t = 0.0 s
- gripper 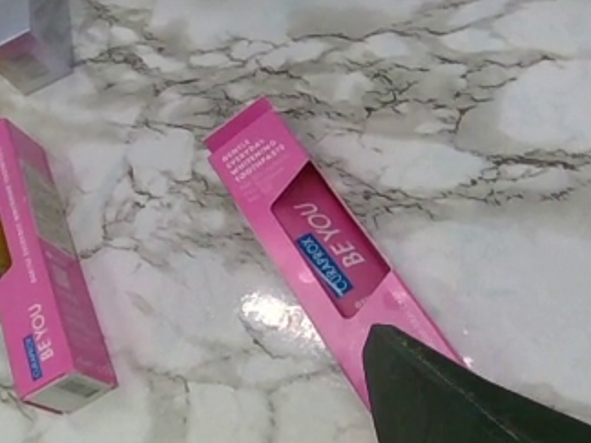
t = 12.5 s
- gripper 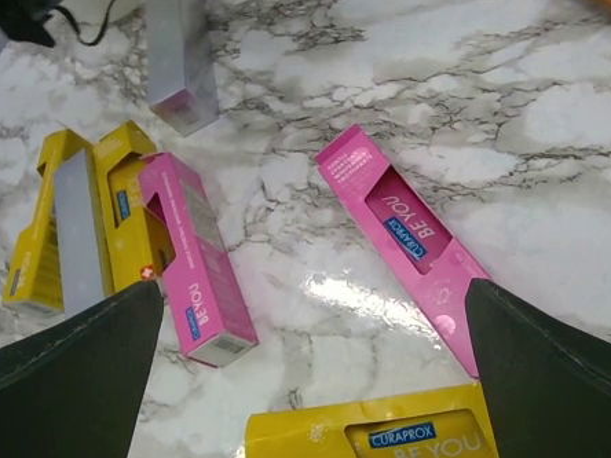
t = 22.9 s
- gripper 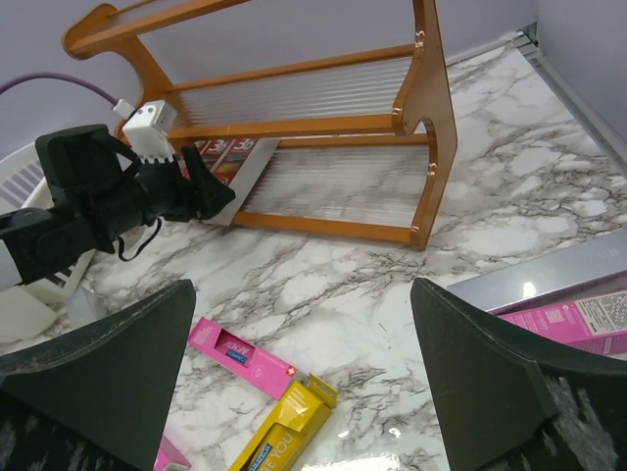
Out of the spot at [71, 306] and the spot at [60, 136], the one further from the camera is the spot at [71, 306].
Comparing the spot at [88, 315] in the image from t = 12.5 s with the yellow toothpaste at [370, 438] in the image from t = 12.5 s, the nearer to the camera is the spot at [88, 315] in the image from t = 12.5 s.
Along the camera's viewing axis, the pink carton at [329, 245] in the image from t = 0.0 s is 29.5cm out.
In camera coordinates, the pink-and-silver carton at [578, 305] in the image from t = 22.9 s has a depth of 32.6cm.
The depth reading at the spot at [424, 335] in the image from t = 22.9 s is 13.1cm.
